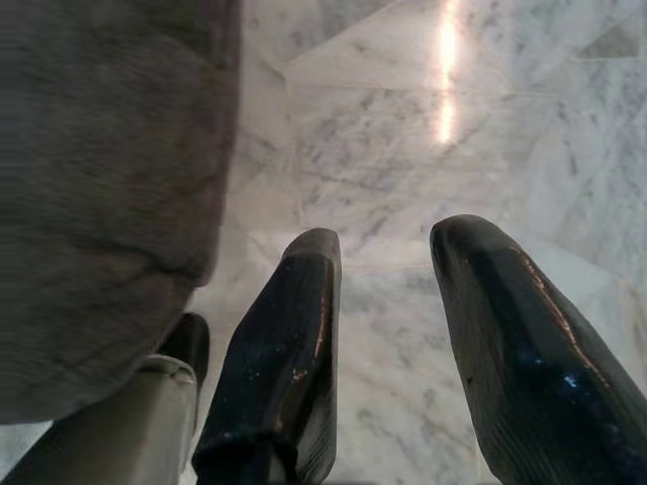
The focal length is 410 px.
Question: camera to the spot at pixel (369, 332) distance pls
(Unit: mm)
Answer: Around 692 millimetres

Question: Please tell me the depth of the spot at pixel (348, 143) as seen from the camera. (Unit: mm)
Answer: Around 709 millimetres

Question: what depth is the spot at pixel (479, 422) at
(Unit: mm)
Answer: Around 74 millimetres

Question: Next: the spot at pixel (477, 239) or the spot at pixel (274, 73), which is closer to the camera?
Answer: The spot at pixel (477, 239)

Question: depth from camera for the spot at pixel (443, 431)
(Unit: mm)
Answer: Around 706 millimetres

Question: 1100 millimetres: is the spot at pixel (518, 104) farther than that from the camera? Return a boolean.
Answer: False

